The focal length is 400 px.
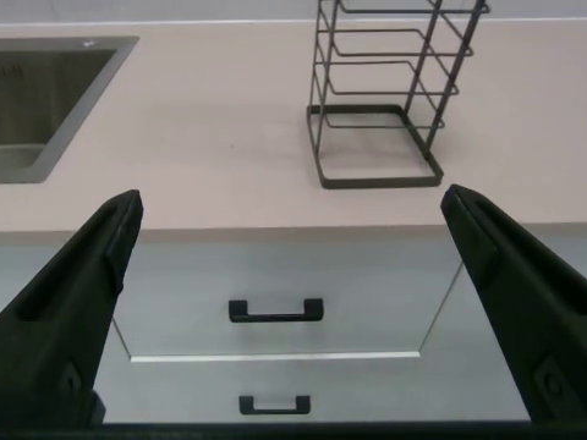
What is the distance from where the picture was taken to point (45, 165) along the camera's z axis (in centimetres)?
37.3

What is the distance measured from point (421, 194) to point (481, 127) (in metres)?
0.164

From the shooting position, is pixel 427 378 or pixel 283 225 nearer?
pixel 283 225

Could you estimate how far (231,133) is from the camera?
0.436 metres

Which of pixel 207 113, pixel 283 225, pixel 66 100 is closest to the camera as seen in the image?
pixel 283 225

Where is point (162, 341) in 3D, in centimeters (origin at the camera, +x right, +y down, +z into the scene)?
(-15.2, 14.0, 45.0)

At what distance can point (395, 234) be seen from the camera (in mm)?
344

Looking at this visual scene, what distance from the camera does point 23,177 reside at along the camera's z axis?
357 mm

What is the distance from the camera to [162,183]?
36.1 cm

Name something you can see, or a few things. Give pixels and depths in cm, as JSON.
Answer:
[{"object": "drawer handle", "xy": [276, 318], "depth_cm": 42.1}]

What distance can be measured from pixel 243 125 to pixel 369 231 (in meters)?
0.201

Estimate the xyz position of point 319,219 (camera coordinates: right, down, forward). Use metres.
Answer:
(0.021, 0.000, 0.337)

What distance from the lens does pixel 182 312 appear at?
0.414m

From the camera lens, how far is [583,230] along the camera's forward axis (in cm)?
35.9

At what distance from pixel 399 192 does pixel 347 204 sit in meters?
0.052

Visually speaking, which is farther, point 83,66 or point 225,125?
point 83,66

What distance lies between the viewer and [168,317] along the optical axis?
419 millimetres

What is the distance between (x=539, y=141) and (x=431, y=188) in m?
0.172
